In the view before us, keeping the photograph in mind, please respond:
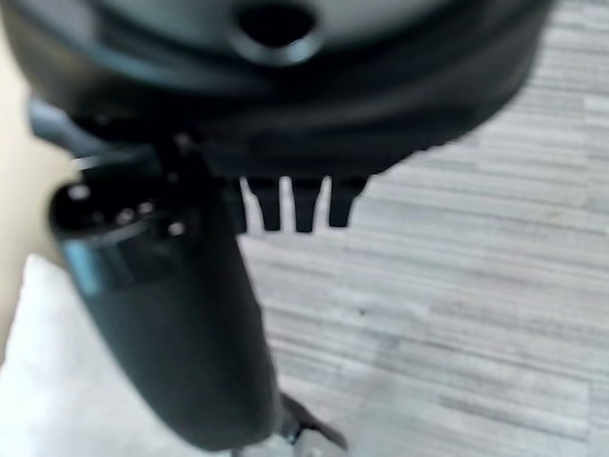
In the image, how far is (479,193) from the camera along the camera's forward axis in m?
0.59

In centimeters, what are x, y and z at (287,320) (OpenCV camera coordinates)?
(-3.3, 17.2, 59.7)

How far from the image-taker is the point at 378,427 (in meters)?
0.50

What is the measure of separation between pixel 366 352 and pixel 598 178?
1.842ft

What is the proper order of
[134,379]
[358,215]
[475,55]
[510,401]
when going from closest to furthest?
[475,55]
[134,379]
[510,401]
[358,215]

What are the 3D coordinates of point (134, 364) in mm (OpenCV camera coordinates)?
(-39, 29, 67)

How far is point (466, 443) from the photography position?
0.47m

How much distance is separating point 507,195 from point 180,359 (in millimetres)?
686

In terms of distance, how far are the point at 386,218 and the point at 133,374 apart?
59.8cm

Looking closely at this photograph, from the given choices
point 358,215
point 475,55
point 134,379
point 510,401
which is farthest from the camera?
point 358,215

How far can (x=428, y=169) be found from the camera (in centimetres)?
63.1

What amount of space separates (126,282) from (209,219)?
21mm

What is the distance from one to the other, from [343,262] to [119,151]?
1.871 feet

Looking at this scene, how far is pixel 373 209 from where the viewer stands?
632 mm

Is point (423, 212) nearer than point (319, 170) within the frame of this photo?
No

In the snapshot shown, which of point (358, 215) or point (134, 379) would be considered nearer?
point (134, 379)

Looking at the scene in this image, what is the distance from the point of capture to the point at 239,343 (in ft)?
0.24

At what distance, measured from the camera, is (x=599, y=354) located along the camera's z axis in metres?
0.47

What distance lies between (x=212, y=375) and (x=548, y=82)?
0.87 metres

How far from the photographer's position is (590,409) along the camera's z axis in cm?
44.5

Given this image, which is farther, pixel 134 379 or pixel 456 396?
pixel 456 396

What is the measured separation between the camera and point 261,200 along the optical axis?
110 mm

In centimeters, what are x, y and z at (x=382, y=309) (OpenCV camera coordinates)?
(15.5, 14.2, 56.4)
